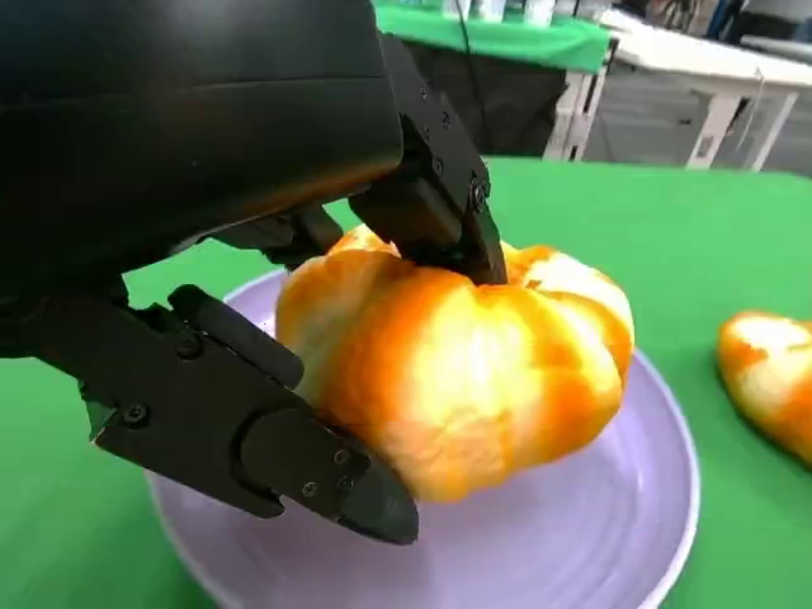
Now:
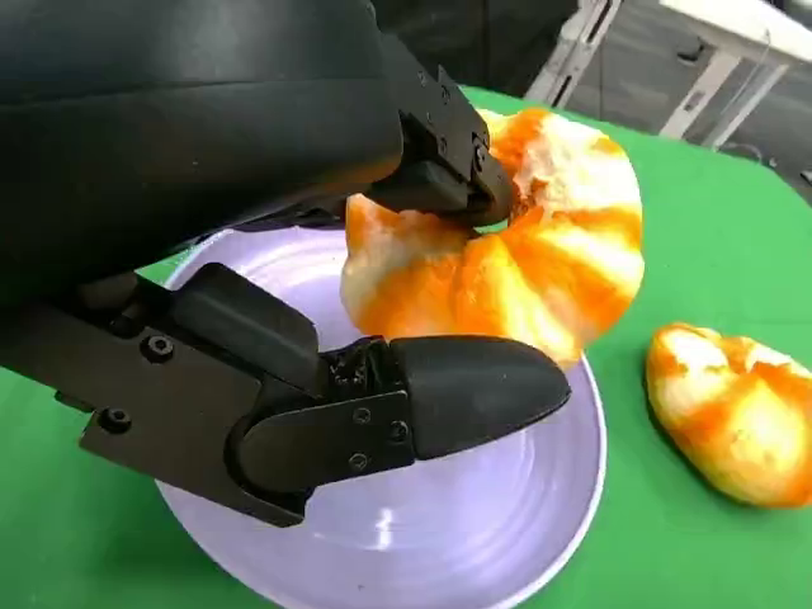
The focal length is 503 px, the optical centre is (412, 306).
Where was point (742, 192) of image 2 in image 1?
[779, 198]
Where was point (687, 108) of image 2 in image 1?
[700, 155]
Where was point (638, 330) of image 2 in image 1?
[698, 335]
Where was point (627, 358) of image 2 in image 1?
[698, 366]
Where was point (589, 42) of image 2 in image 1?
[585, 113]
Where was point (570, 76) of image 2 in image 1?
[575, 147]
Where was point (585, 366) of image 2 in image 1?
[645, 365]
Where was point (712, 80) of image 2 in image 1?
[717, 124]
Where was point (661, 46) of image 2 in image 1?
[662, 118]
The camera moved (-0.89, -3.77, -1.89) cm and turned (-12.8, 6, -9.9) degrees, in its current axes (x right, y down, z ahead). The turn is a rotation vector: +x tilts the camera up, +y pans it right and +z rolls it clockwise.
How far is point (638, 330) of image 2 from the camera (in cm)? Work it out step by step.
In image 1: (698, 335)
Lens distortion: small
Without the rotation = (698, 335) rotated by (12.8, -6, 9.9) degrees = (633, 266)
Disparity in y = 266 - 330 = -64 px
Pixels from centre = 266 - 306 = -40 px
Depth = (focal length * move down - pixels from centre * move ahead) / disparity = (503 * (-3.77) - (-40) * (-1.89)) / (-64) = (-1896.31 - 75.6) / (-64) = -1971.91 / (-64) = 30.8 cm
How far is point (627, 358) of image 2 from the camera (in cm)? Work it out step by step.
In image 1: (698, 366)
Lens distortion: small
Without the rotation = (698, 366) rotated by (12.8, -6, 9.9) degrees = (625, 295)
Disparity in y = 295 - 358 = -63 px
Pixels from centre = 295 - 306 = -11 px
Depth = (focal length * move down - pixels from centre * move ahead) / disparity = (503 * (-3.77) - (-11) * (-1.89)) / (-63) = (-1896.31 - 20.79) / (-63) = -1917.1 / (-63) = 30.4 cm
